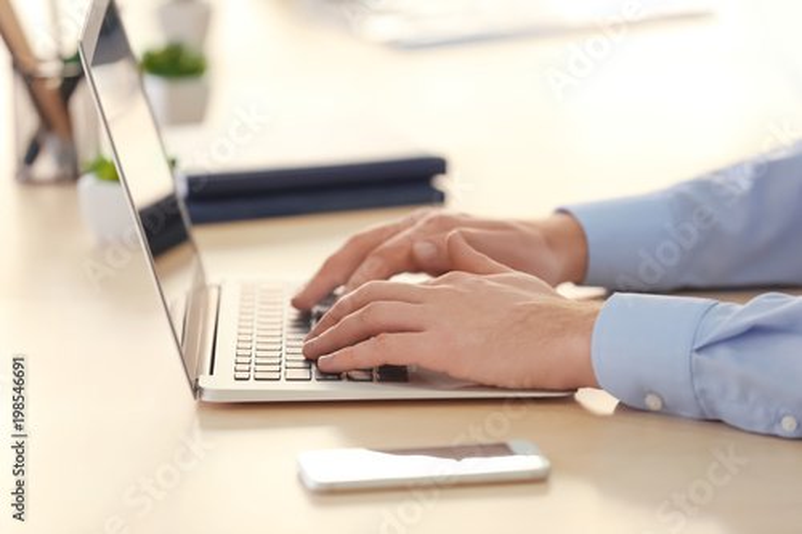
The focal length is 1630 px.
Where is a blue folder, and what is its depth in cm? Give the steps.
Position in the image: (313, 188)
Edge pixels: (185, 201), (445, 169)
Size in the image = √((445 − 185)² + (201 − 169)²) = 262 px
Physical size ≈ 20.4 cm
Depth = focal length × physical size / size in the image = 1630 × 20.4 / 262 = 126.9 cm
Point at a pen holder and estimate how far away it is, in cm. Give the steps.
Position in the image: (52, 135)
Edge pixels: (53, 63), (53, 182)
Size in the image = 182 − 63 = 119 px
Physical size ≈ 9.8 cm
Depth = focal length × physical size / size in the image = 1630 × 9.8 / 119 = 134.2 cm
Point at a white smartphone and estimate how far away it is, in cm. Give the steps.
Position in the image: (422, 465)
Edge pixels: (300, 472), (547, 462)
Size in the image = √((547 − 300)² + (472 − 462)²) = 247 px
Physical size ≈ 13.2 cm
Depth = focal length × physical size / size in the image = 1630 × 13.2 / 247 = 87.1 cm
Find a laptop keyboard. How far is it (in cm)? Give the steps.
Position in the image: (286, 342)
Edge pixels: (239, 319), (406, 380)
Size in the image = √((406 − 239)² + (380 − 319)²) = 178 px
Physical size ≈ 10.9 cm
Depth = focal length × physical size / size in the image = 1630 × 10.9 / 178 = 99.8 cm
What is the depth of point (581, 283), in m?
1.116
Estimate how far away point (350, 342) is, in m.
0.963
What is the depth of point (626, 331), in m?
0.934
